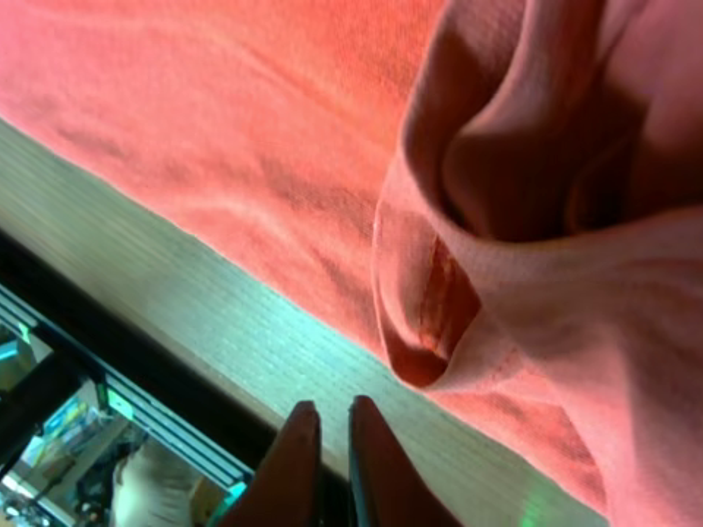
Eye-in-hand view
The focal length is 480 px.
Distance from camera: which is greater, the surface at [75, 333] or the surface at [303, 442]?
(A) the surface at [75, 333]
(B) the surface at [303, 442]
A
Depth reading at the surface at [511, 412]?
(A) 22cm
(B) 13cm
B
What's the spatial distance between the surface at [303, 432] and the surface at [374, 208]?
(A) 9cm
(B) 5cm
B
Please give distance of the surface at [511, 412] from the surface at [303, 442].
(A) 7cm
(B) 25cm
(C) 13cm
A
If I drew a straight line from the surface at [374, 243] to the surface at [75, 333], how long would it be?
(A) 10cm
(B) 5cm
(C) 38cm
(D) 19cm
D
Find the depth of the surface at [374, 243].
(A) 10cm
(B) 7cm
A
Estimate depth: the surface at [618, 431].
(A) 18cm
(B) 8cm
B
